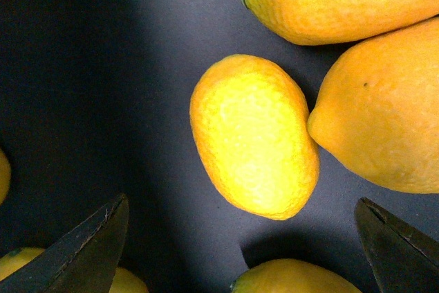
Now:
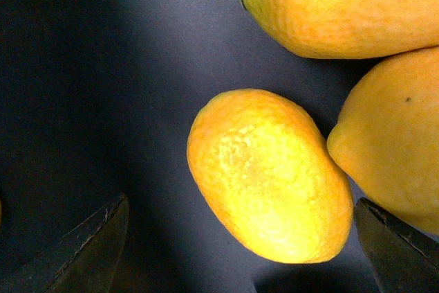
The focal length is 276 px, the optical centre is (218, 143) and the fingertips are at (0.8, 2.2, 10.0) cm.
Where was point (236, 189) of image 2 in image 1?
[228, 144]
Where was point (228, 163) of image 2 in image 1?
[225, 119]
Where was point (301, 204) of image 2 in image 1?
[278, 163]
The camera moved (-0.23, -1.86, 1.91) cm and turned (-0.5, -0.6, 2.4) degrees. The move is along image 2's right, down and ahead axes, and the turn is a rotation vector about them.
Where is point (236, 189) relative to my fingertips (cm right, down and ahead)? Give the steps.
Match in image 1: (228, 144)
Lens distortion: small
Without the rotation = (228, 144) rotated by (0.5, 0.6, -2.4) degrees = (231, 141)
Disparity in y = 141 − 189 = -48 px
Pixels from centre = 141 − 143 = -2 px
Depth = (focal length × move down − pixels from centre × move ahead) / disparity = (276 × (-1.86) − (-2) × 1.91) / (-48) = (-513.36 − (-3.82)) / (-48) = -509.54 / (-48) = 10.6 cm
Right of the camera = (x − centre x) × depth / focal length = (236 − 218) × 10.6 / 276 = 0.7 cm
Down from the camera = (y − centre y) × depth / focal length = (189 − 143) × 10.6 / 276 = 1.8 cm
Offset = (right, down, depth) − fingertips = (0.7, 1.8, 10.6) − (0.8, 2.2, 10.0) = (-0.1, -0.4, 0.6) cm
Would closing now pinch that exact spot? maybe
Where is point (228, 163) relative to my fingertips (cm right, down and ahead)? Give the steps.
Match in image 1: (225, 119)
Lens distortion: small
Without the rotation = (225, 119) rotated by (0.5, 0.6, -2.4) degrees = (227, 116)
Disparity in y = 116 − 163 = -47 px
Pixels from centre = 116 − 143 = -27 px
Depth = (focal length × move down − pixels from centre × move ahead) / disparity = (276 × (-1.86) − (-27) × 1.91) / (-47) = (-513.36 − (-51.57)) / (-47) = -461.79 / (-47) = 9.8 cm
Right of the camera = (x − centre x) × depth / focal length = (228 − 218) × 9.8 / 276 = 0.4 cm
Down from the camera = (y − centre y) × depth / focal length = (163 − 143) × 9.8 / 276 = 0.7 cm
Offset = (right, down, depth) − fingertips = (0.4, 0.7, 9.8) − (0.8, 2.2, 10.0) = (-0.4, -1.5, -0.2) cm
Would closing now pinch that exact spot? maybe
